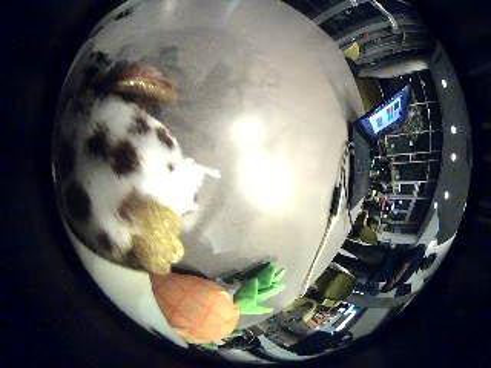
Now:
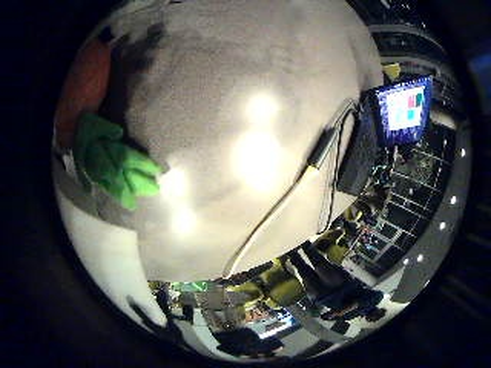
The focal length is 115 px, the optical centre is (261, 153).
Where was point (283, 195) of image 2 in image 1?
[322, 236]
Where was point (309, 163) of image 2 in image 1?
[332, 212]
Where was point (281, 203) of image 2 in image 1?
[323, 241]
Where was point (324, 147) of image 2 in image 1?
[338, 199]
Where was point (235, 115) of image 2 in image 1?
[295, 226]
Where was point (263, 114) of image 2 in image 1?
[306, 213]
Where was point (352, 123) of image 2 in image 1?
[348, 157]
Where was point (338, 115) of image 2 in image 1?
[339, 165]
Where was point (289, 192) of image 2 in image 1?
[325, 233]
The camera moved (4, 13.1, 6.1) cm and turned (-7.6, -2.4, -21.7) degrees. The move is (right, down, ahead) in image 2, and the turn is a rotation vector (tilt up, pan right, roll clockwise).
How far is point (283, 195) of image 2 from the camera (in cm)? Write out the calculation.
Match in image 1: (322, 236)
Lens distortion: too large to triangulate
Depth by eye ≈ 15.1 cm
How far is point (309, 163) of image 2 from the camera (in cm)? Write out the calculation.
Match in image 1: (332, 212)
Lens distortion: too large to triangulate
Depth by eye ≈ 15.5 cm
